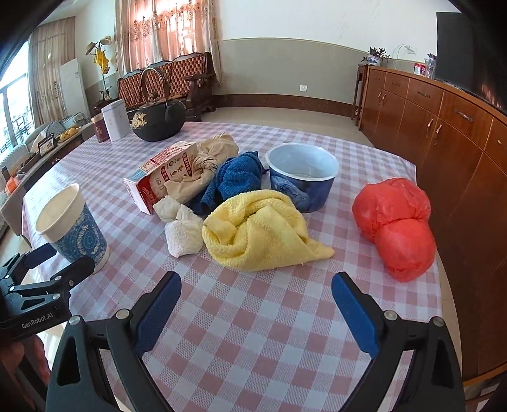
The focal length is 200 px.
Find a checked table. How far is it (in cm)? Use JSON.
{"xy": [253, 332], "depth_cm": 12.7}
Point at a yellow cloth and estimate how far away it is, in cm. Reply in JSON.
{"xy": [259, 231], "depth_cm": 14.1}
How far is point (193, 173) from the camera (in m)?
0.26
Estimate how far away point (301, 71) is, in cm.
182.0
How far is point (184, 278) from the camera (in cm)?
16.1
